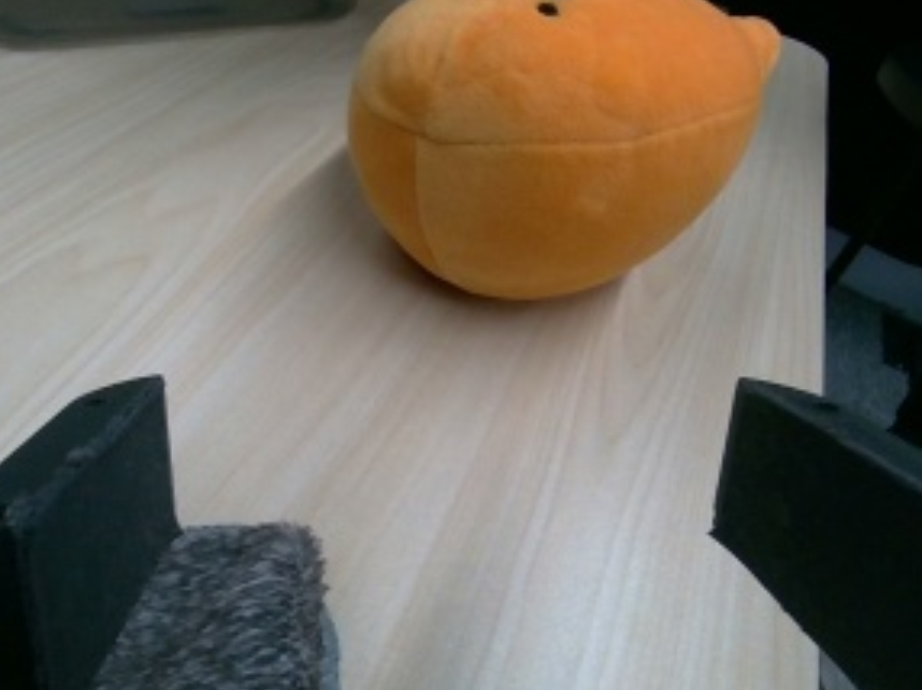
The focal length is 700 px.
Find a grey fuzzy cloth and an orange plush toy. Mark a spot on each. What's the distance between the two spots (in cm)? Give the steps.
Grey fuzzy cloth: pixel (214, 681), depth: about 13.1 cm
Orange plush toy: pixel (556, 101), depth: about 18.4 cm
Gap in the image plane: about 15.0 cm
Depth gap = 18.4 - 13.1 = 5.3 cm
Distance = sqrt(gap in the image plane^2 + depth gap^2) = sqrt(15.0^2 + 5.3^2) = 15.9 cm
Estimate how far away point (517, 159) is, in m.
0.190
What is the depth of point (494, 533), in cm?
19.4
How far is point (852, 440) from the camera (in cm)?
7.7
